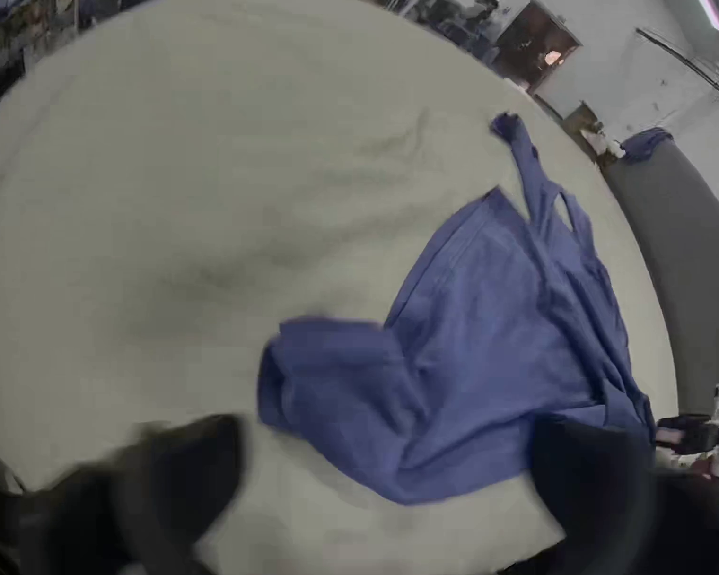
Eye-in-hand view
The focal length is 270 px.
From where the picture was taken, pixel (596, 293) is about 0.306 meters away.
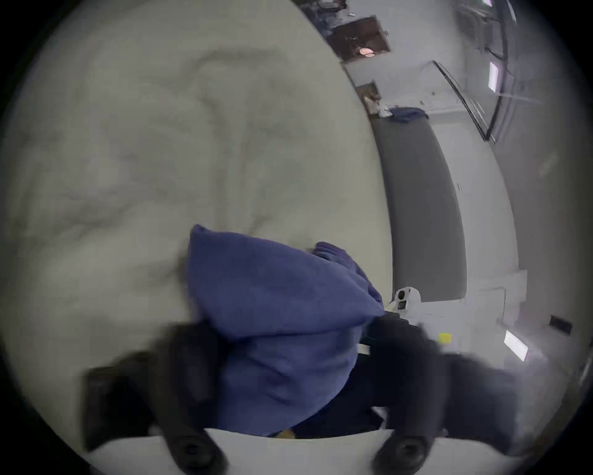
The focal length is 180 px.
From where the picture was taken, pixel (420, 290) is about 0.883 meters away.
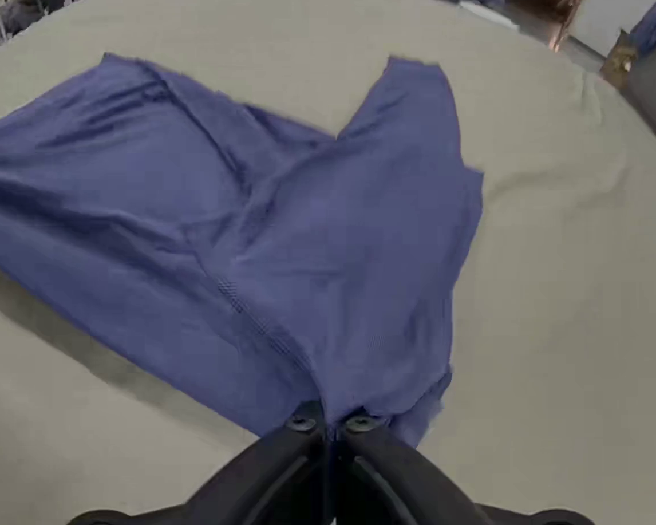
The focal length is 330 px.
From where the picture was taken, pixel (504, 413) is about 0.177 meters away.
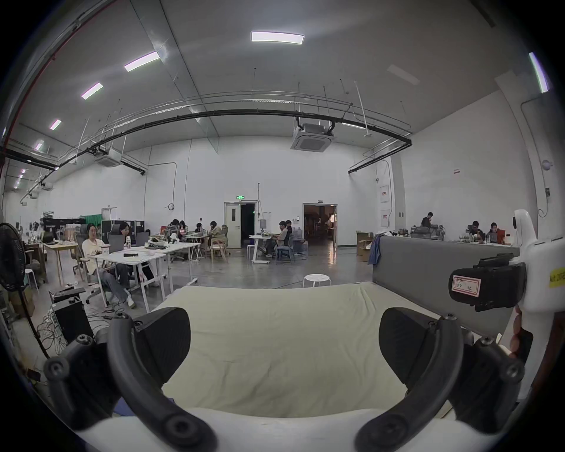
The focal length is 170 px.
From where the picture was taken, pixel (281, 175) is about 7.329 meters away.
